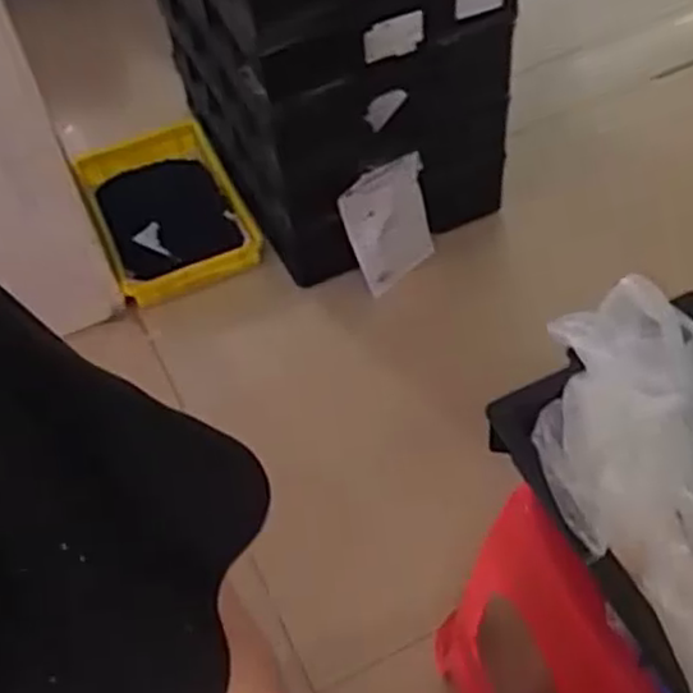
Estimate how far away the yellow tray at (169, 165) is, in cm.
157.3
